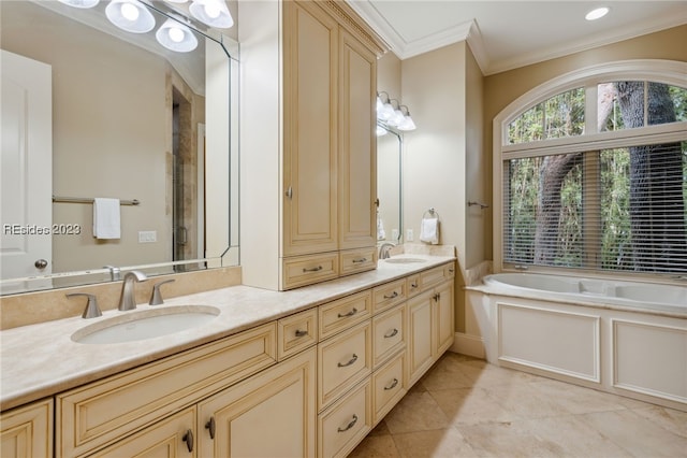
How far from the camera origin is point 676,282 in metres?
2.61

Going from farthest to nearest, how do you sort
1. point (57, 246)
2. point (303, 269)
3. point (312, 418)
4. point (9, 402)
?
point (303, 269) → point (312, 418) → point (57, 246) → point (9, 402)

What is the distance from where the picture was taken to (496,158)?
334 centimetres

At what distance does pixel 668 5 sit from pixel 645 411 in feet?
9.85

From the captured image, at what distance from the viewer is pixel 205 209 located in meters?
1.58

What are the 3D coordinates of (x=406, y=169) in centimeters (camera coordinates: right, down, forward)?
(63, -60, 315)

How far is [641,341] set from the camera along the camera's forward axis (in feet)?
6.89

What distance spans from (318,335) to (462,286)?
76.0 inches

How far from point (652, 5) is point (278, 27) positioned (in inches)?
118

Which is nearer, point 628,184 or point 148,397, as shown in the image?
point 148,397

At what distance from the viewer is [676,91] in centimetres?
263

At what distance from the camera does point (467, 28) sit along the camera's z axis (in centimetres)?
269

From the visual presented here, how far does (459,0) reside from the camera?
2.39m

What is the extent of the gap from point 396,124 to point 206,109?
1772 millimetres

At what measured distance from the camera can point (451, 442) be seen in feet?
5.66

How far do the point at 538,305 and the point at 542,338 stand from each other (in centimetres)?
25

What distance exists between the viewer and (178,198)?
4.83 ft

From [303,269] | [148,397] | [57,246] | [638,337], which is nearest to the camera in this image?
[148,397]

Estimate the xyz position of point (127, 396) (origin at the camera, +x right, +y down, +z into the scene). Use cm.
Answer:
(-53, 41, 76)

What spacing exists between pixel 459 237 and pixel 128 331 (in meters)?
2.52

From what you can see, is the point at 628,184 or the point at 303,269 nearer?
the point at 303,269

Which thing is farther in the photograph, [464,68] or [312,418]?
[464,68]

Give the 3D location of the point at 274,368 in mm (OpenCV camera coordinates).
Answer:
(-253, 508, 1142)
